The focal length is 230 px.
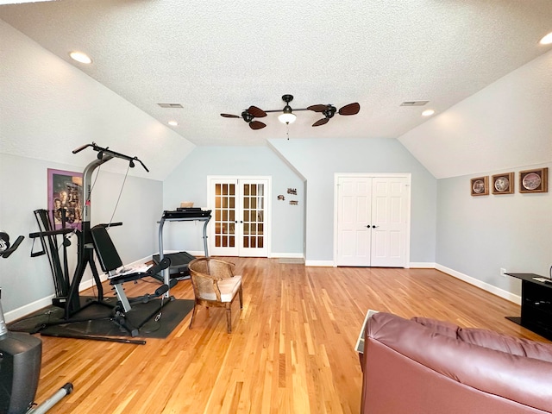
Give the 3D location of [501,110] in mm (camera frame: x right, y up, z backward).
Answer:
(2935, 1251, -2955)

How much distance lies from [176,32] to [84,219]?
8.06 feet

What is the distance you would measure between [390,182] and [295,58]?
4031 millimetres

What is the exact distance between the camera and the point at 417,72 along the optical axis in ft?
8.41

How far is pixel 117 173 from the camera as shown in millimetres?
4520

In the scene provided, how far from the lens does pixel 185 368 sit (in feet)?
6.68

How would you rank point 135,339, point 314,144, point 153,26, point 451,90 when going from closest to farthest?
point 153,26, point 135,339, point 451,90, point 314,144

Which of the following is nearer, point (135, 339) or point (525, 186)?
point (135, 339)

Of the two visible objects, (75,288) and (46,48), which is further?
(75,288)

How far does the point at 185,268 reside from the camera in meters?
4.51

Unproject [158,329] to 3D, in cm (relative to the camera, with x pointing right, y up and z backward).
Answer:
(-138, -143, -266)

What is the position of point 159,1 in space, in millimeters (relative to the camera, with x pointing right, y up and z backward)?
(-864, 1520, -1679)

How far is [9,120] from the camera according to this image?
242 centimetres

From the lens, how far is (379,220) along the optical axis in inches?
211

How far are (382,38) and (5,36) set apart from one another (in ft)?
10.8

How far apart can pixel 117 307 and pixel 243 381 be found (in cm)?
192

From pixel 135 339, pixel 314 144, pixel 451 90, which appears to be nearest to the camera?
pixel 135 339

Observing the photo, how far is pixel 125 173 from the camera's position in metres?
4.71

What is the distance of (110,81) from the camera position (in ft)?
9.20

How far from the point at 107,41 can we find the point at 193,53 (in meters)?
0.77

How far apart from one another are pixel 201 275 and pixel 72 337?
1.50 meters

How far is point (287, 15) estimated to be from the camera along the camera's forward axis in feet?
5.85

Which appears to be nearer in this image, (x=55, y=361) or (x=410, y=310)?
(x=55, y=361)
